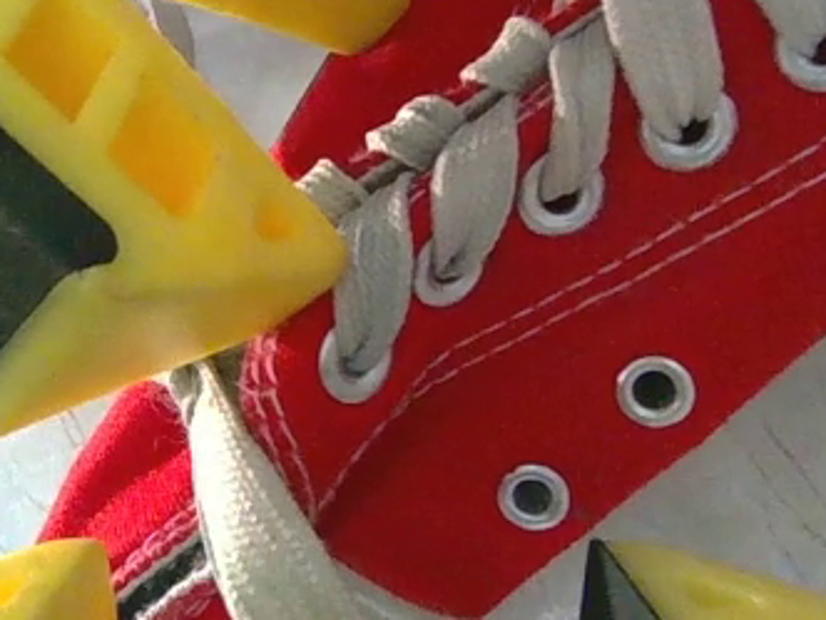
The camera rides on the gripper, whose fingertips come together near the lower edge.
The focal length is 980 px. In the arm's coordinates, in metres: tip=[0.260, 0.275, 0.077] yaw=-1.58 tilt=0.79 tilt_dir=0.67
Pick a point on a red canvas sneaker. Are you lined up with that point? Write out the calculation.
Red canvas sneaker: pixel (752, 103)
Going straight down, the gripper lands at: (471, 545)
Offset right in the image ≈ 0.034 m
Offset up in the image ≈ 0.048 m
Image right, in the arm's axes = (cos(yaw), sin(yaw)) = (cos(-1.58), sin(-1.58)) = (-0.009, -1.000)
Image up, in the arm's axes = (-sin(yaw), cos(yaw)) = (1.000, -0.009)
Move = offset right × image right + offset up × image up = 0.034 × (-0.009, -1.000) + 0.048 × (1.000, -0.009) = (0.048, -0.034) m
Target = tip + move = (0.260, 0.275) + (0.048, -0.034) = (0.308, 0.241) m
Distance to move = √(0.048² + (-0.034)²) = 0.059 m
Lined up (within 0.02 m)? 0.059 ≥ 0.02, so no
